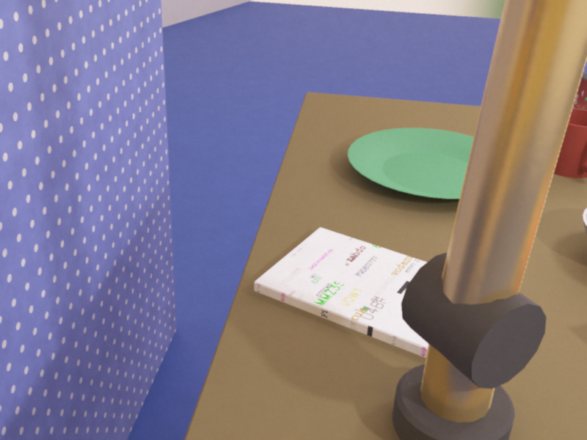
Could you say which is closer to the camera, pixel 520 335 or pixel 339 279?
pixel 520 335

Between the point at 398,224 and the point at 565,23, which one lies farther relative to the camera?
the point at 398,224

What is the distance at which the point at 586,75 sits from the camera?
242.5 cm

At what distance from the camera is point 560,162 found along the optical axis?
1081 millimetres

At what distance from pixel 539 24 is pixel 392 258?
0.44m

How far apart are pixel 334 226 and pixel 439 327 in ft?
1.30

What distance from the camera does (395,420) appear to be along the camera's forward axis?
23.51 inches

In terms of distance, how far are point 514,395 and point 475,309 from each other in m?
0.18

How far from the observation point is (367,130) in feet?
4.02

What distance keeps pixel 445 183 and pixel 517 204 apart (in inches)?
22.28

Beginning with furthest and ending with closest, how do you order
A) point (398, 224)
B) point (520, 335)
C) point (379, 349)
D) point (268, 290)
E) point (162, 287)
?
point (162, 287), point (398, 224), point (268, 290), point (379, 349), point (520, 335)

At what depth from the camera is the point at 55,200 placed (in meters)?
0.97

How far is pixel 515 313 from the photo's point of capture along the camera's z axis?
0.51 metres

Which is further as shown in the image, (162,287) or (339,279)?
(162,287)

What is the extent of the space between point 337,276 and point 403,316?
222 millimetres

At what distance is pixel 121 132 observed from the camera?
3.964 ft

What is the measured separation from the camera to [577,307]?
780mm

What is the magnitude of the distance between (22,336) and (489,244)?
661mm

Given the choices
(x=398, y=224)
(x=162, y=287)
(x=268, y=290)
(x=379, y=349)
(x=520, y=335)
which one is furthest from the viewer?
(x=162, y=287)

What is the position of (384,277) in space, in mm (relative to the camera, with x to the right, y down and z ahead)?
(103, 65, 795)

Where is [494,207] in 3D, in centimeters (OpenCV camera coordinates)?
(13.8, -0.8, 48.2)

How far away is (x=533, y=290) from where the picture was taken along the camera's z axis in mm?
807

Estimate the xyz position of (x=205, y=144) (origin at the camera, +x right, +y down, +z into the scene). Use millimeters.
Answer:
(-345, -296, 2756)
